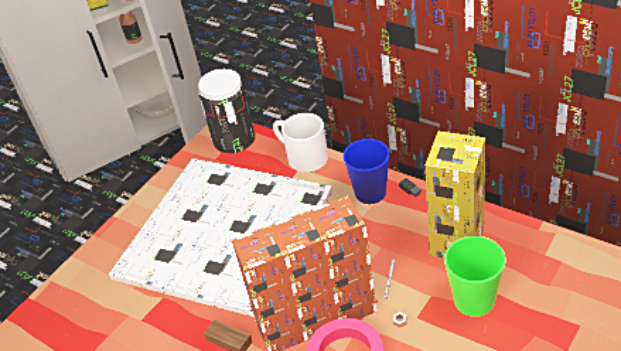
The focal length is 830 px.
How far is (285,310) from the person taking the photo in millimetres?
1178

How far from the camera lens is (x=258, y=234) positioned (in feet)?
3.730

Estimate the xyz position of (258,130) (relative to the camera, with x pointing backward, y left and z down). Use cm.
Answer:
(-160.8, 10.1, -8.6)

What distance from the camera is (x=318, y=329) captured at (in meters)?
1.225

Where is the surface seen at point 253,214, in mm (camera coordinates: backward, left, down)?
(-1443, 98, 67)

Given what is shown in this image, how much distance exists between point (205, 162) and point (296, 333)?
17.56 inches

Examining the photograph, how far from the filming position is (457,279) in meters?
1.166

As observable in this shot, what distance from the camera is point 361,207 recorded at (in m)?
1.425

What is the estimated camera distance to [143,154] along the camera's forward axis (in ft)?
9.513

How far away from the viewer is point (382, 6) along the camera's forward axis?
1.731 metres

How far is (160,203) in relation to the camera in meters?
1.480

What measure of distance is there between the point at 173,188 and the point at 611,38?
83.3 centimetres

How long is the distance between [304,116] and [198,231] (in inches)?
11.10

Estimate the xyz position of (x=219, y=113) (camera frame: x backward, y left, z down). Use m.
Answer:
(-1.497, 0.162, -0.110)

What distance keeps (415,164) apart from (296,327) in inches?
34.41

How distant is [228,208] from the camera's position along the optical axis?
146.2 cm
